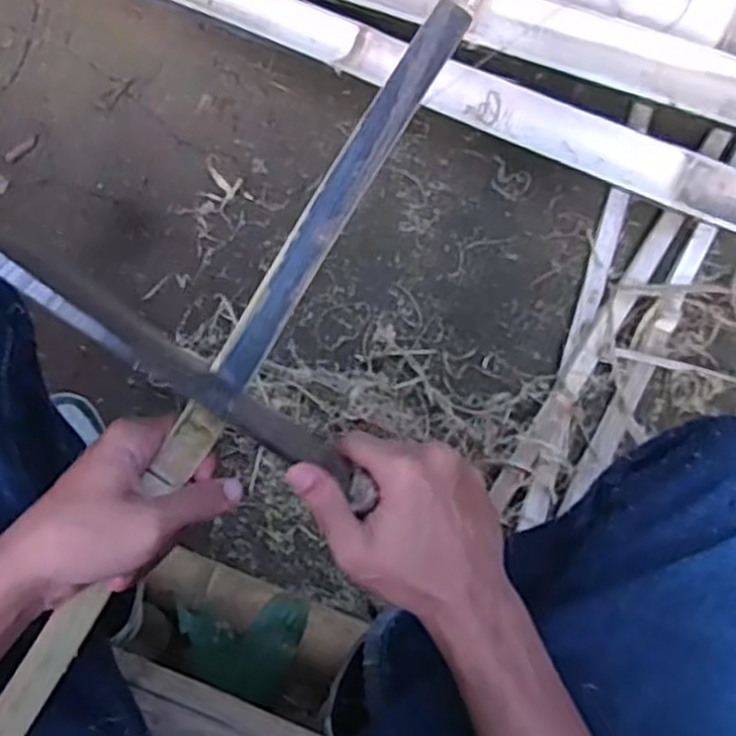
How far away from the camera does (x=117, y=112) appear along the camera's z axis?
107.2 centimetres

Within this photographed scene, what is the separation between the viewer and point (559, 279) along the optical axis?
1.065 meters

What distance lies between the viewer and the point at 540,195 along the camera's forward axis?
3.559 ft

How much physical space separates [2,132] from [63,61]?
13.8 cm

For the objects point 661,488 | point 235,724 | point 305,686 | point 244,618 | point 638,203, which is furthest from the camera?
point 638,203

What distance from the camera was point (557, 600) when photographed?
0.461 m

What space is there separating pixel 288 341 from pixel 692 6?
2.307ft

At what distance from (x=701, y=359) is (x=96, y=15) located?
0.959 metres

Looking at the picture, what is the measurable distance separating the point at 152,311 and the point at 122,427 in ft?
2.201

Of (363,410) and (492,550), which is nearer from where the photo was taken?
(492,550)

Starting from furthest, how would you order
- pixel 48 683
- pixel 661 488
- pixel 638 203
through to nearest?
pixel 638 203 → pixel 661 488 → pixel 48 683

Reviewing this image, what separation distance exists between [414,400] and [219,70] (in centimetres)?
54.5

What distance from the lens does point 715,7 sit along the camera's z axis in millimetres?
1087

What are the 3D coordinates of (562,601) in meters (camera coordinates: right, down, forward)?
(0.106, 0.128, 0.458)

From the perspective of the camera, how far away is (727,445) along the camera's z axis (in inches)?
17.26

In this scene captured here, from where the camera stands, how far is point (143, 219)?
41.42 inches

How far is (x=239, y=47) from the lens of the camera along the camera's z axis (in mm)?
1109

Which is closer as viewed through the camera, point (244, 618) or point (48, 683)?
point (48, 683)

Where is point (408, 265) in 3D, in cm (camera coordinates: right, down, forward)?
(5.1, -13.9, 106.4)

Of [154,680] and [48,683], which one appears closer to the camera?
[48,683]

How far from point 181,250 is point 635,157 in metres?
0.608

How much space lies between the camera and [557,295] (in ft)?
3.485

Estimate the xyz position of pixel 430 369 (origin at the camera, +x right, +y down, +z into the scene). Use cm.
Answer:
(7.5, 0.0, 102.2)
